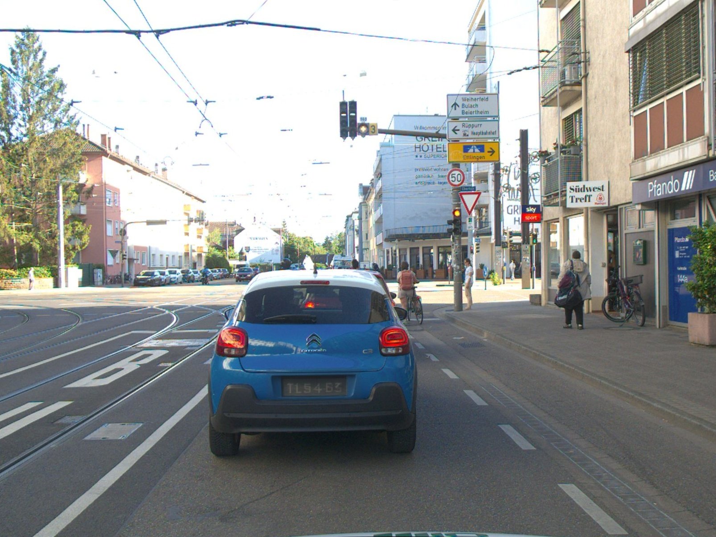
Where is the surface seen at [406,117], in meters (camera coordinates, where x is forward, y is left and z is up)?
(73.81, -4.95, 14.72)

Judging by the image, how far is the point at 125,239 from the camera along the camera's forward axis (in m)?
63.4

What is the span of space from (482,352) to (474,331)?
14.0 ft

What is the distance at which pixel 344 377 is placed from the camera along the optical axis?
18.1 feet

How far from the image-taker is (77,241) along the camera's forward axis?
6844 centimetres

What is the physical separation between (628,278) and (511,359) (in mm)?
5109

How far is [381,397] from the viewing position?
5.53 meters

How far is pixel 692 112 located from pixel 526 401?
6.66 metres

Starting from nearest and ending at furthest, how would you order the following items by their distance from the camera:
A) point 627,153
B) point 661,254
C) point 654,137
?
point 654,137 → point 661,254 → point 627,153

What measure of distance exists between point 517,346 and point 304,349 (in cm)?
833

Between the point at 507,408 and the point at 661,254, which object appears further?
the point at 661,254

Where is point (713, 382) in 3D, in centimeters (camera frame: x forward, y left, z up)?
(814, -409, -125)

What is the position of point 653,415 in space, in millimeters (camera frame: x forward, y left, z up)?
(7248, -3018, -1436)

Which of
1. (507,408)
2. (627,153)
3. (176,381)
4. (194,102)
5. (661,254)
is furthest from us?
(194,102)

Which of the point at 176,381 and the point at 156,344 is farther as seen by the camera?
the point at 156,344

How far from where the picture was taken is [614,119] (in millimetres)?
17004

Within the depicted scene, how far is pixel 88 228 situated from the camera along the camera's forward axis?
60714mm

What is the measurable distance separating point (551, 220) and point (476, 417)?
1584 cm

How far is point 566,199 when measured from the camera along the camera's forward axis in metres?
19.0

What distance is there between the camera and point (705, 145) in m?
11.6

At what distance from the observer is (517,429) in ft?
22.7

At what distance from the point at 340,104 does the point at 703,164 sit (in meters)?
13.1
